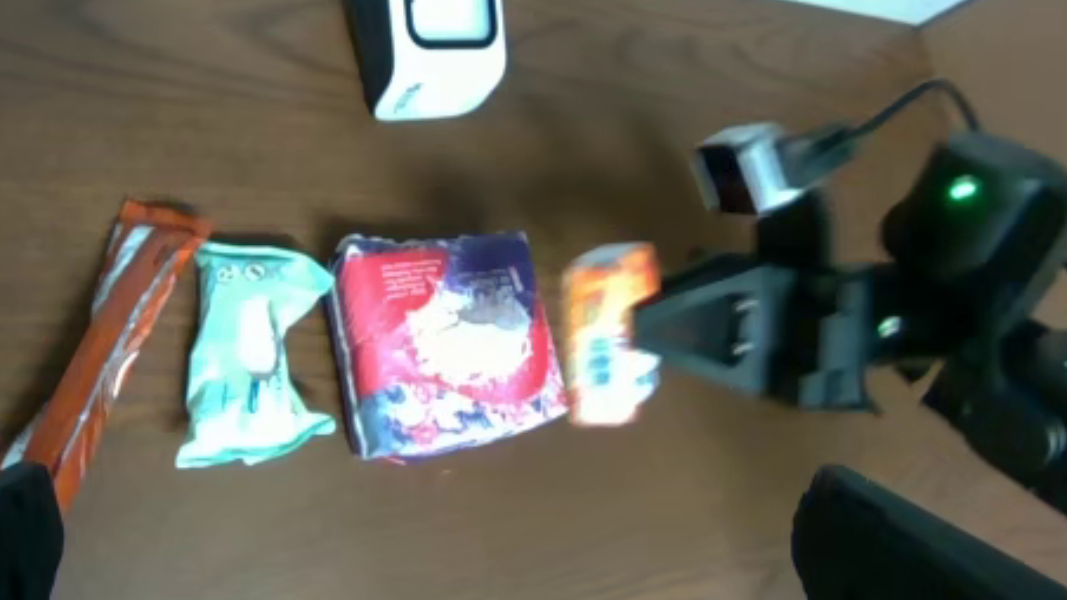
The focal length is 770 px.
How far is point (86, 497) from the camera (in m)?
0.382
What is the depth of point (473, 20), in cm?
50.7
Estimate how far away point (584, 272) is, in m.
0.345
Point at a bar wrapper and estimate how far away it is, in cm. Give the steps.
Position in the image: (437, 315)
Edges: (427, 242), (463, 447)
Size in pixels = √((463 - 427)² + (447 - 242)²) = 208 px
True size ≈ 11.8 cm
Distance = focal length · true size / size in pixels = 770 · 11.8 / 208 = 43.7 cm
